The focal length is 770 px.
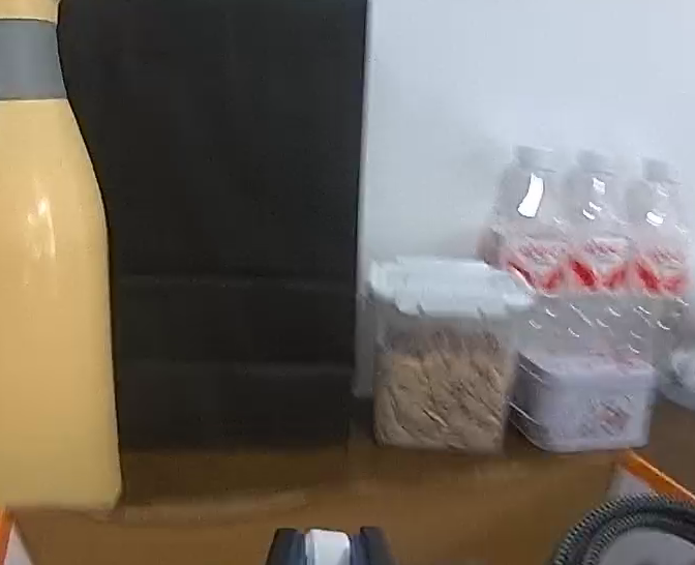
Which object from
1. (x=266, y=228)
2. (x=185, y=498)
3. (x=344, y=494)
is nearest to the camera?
(x=344, y=494)

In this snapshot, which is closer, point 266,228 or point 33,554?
point 33,554

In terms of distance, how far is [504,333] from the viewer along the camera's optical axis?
54.9 centimetres

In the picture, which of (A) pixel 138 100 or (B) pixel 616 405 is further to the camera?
(B) pixel 616 405

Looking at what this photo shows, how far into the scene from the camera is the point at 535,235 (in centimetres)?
64.5

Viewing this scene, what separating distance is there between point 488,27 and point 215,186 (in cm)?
28.6

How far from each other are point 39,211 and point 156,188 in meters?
0.143

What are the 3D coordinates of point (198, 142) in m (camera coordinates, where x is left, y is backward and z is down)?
(0.102, -0.520, -0.097)

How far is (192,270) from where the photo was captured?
21.01 inches

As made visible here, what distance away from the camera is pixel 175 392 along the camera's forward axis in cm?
54.3

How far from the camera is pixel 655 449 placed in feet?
1.915

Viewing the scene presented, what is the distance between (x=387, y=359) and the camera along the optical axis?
55.3 centimetres

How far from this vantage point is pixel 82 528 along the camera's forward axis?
0.321m

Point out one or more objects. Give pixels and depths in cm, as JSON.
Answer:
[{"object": "tin", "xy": [584, 400], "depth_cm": 57.4}, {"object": "cereal container", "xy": [445, 359], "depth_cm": 55.0}, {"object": "yellow thermos jug", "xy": [0, 287], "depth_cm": 37.3}]

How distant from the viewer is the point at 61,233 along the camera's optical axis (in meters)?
0.398

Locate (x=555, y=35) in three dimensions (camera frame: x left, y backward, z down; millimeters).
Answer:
(-184, -647, -222)

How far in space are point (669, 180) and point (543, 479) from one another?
0.382 metres

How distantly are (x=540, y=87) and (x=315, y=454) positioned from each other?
1.215 ft
